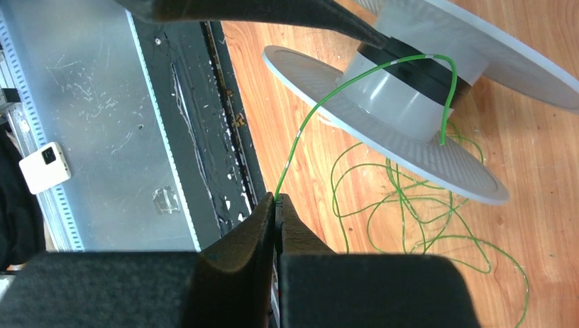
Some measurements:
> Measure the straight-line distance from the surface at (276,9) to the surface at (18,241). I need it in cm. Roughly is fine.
about 106 cm
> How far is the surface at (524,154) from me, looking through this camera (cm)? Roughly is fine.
about 28 cm
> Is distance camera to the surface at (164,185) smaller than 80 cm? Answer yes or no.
yes
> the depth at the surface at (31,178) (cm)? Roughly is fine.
about 68 cm
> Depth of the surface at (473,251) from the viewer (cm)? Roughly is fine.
about 32 cm
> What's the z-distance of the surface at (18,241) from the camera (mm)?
about 820 mm
